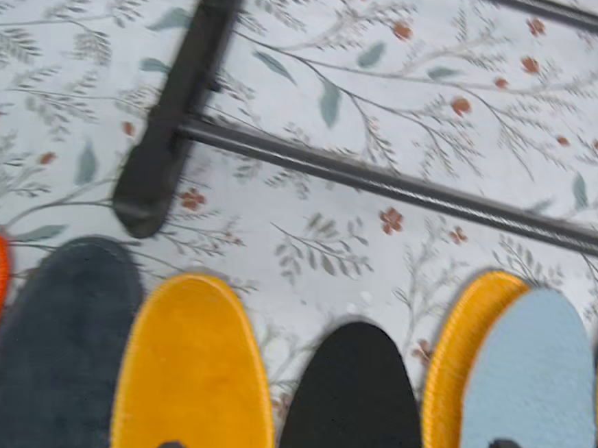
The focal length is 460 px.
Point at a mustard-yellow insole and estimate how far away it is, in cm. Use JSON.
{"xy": [190, 395], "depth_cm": 24.0}
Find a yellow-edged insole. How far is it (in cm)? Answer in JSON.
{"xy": [492, 292], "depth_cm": 28.7}
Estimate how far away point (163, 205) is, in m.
0.271
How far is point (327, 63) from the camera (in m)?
0.338
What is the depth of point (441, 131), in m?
0.329
